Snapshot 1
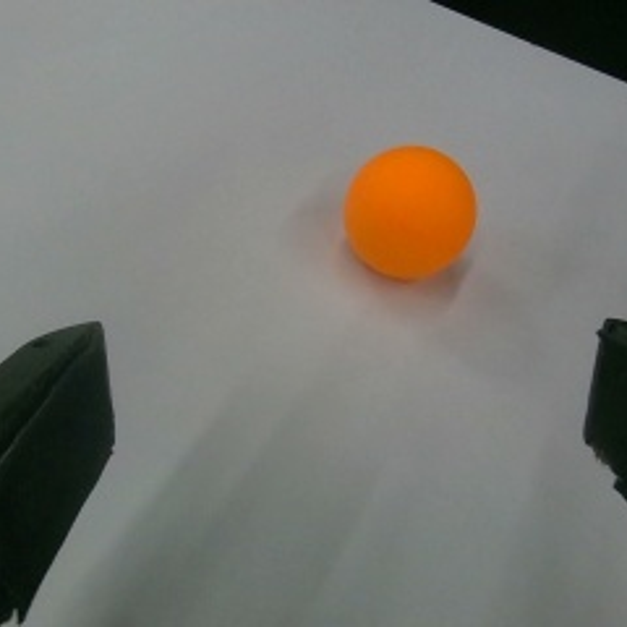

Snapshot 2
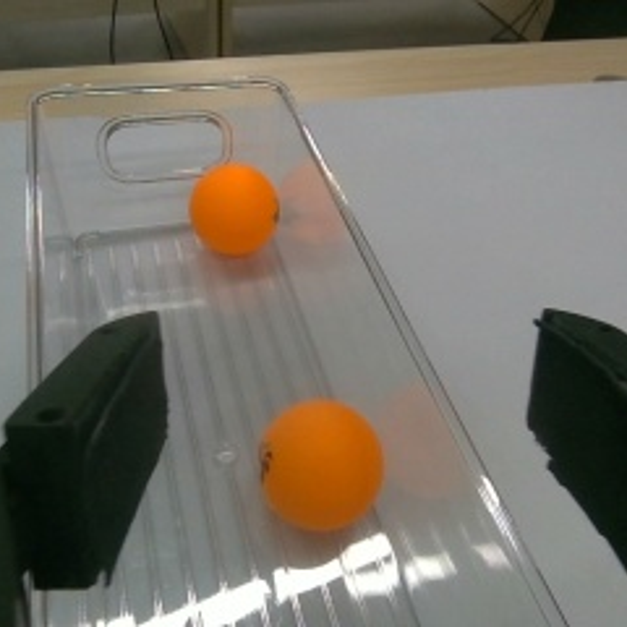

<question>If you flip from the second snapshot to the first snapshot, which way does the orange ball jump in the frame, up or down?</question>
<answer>Up.</answer>
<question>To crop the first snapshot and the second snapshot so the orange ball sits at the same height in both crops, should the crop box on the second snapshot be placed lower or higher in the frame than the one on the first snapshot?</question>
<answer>Lower.</answer>
